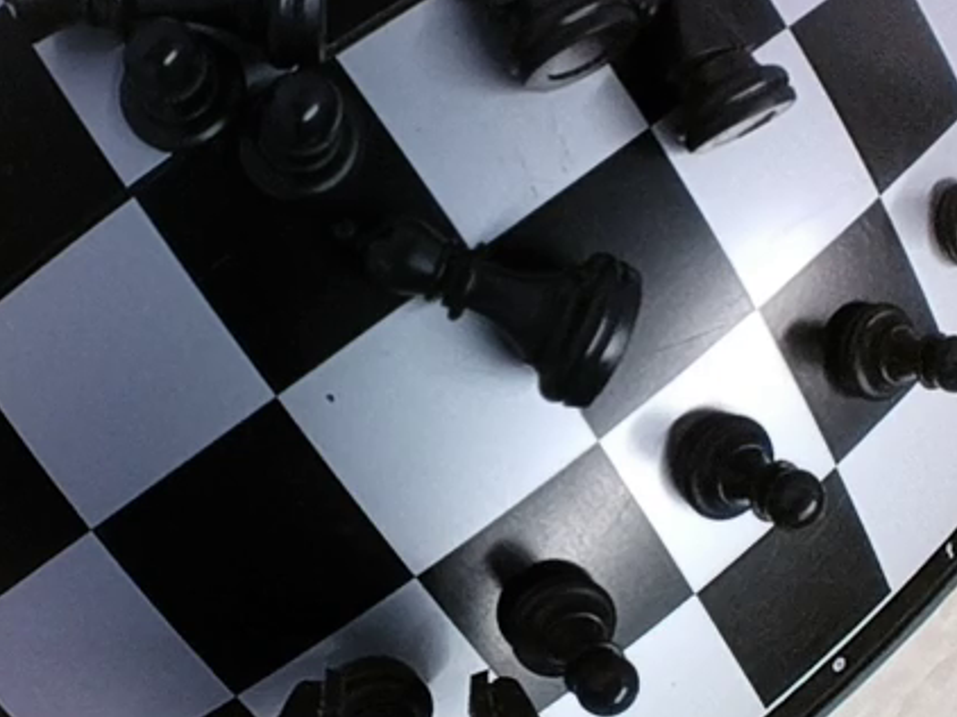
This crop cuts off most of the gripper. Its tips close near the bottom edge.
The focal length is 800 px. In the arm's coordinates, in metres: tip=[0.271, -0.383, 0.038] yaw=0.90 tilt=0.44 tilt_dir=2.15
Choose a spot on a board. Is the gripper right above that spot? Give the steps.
Board: at (60, 450)
Spot straight below the gripper: (398, 685)
Offset right in the picture ~ -0.044 m
Offset up in the picture ~ 0.033 m
Picture right, in the arm's axes = (cos(yaw), sin(yaw)) = (cos(0.90), sin(0.90)) = (0.622, 0.783)
Picture up, in the arm's axes = (-sin(yaw), cos(yaw)) = (-0.783, 0.622)
Move = offset right * picture right + offset up * picture up = -0.044 * (0.622, 0.783) + 0.033 * (-0.783, 0.622) = (-0.053, -0.014) m
Target = tip + move = (0.271, -0.383) + (-0.053, -0.014) = (0.218, -0.397) m
Distance to move = sqrt((-0.053)**2 + (-0.014)**2) = 0.055 m
Lined up (within 0.02 m)? 0.055 >= 0.02, so no
